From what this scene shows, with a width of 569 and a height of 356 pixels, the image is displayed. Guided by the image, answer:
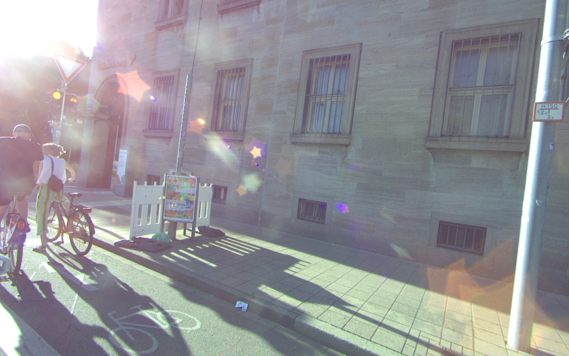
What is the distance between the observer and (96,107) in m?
13.6

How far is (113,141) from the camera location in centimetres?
1457

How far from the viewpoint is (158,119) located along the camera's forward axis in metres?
11.1

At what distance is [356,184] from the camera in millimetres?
6993

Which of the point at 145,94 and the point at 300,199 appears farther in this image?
the point at 145,94

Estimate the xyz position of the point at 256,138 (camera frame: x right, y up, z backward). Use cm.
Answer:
(-86, 135, -860)

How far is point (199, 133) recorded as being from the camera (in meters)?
9.92

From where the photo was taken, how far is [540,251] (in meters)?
3.04

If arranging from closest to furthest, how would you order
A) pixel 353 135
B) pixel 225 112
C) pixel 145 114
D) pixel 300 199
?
pixel 353 135 → pixel 300 199 → pixel 225 112 → pixel 145 114

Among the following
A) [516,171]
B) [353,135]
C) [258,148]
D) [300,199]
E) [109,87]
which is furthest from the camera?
[109,87]

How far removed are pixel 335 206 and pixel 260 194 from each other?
2311mm

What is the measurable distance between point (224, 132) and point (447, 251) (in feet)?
22.0

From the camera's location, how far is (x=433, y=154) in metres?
6.16

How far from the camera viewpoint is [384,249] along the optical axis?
6.55 metres

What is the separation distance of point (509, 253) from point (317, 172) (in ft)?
13.9

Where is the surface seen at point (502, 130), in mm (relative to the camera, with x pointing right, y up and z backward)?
(4314, 1065, -5819)

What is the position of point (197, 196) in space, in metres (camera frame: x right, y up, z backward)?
(-1.76, -0.21, -5.80)

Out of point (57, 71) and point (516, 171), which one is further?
point (57, 71)

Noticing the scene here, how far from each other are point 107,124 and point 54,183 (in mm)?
11011

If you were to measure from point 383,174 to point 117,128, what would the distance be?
44.5 ft

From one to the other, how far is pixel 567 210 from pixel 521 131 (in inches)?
59.4

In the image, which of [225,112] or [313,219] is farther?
[225,112]

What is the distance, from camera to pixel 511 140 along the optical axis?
5414mm
